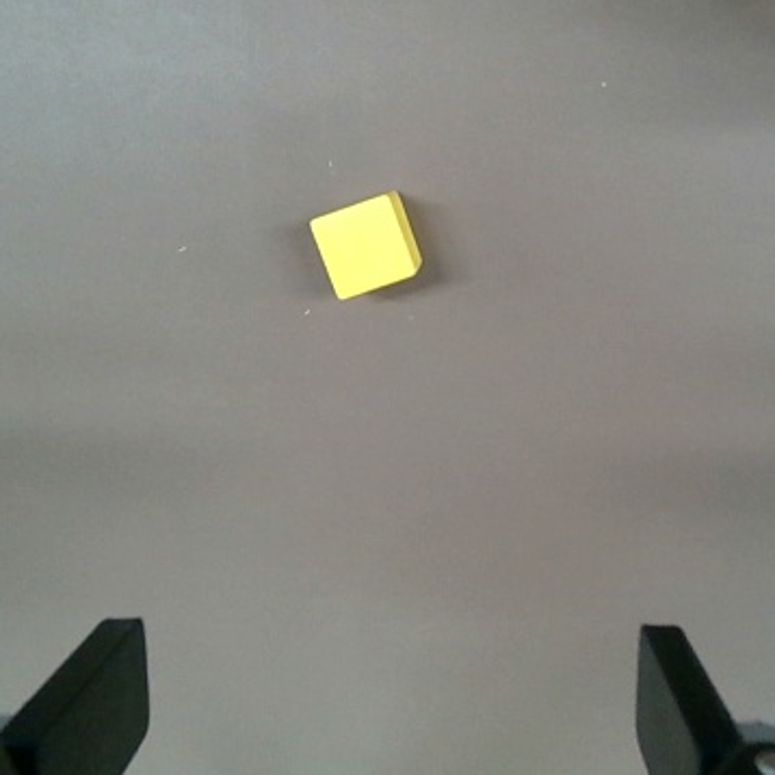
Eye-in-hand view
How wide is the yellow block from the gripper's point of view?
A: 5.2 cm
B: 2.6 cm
A

